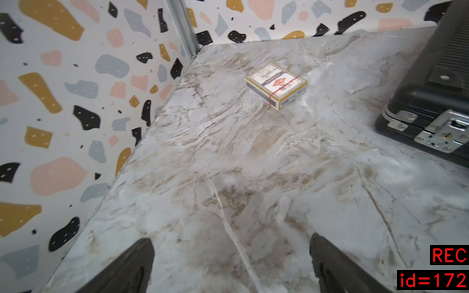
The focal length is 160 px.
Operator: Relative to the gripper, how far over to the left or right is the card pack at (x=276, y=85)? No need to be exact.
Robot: Right 3 inches.
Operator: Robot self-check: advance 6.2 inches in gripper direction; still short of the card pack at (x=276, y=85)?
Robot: Yep.
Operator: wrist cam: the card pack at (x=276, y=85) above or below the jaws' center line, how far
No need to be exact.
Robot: Up 2 inches.
